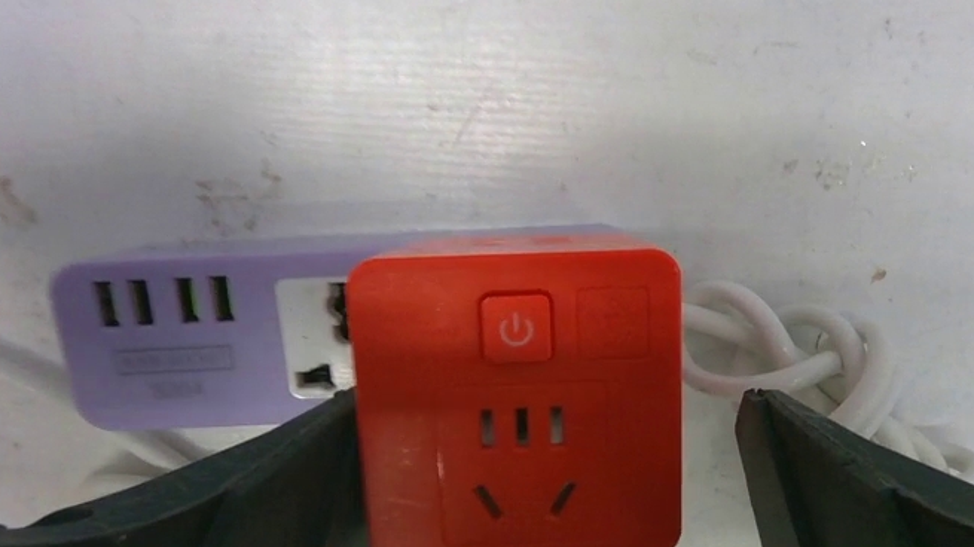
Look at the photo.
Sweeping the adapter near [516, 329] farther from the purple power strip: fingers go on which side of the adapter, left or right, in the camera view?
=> Left
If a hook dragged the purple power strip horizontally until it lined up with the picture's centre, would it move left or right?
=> Right
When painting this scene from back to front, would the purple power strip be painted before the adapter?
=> Yes
